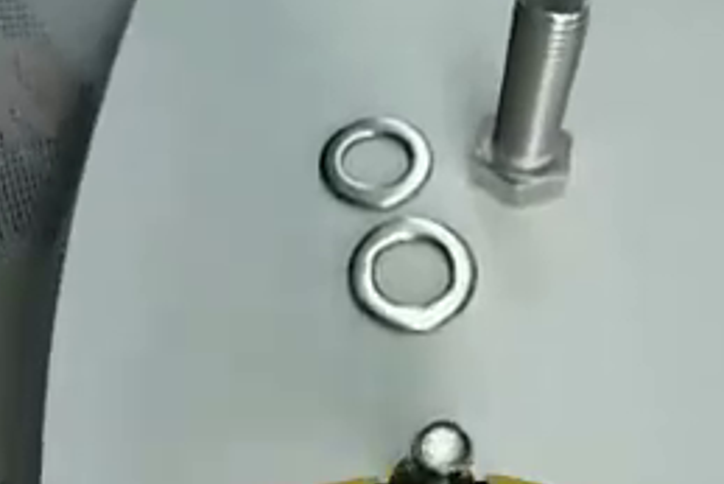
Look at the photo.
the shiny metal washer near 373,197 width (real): 3.5 centimetres.
